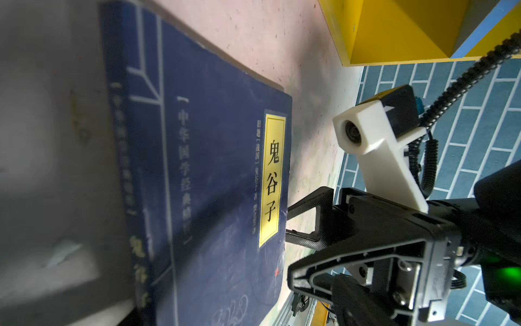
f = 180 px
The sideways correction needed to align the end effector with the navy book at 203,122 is 0.020m to the left.
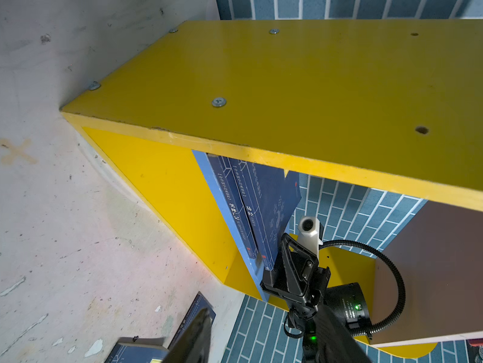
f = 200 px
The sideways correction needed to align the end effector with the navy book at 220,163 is 0.032m to the left.
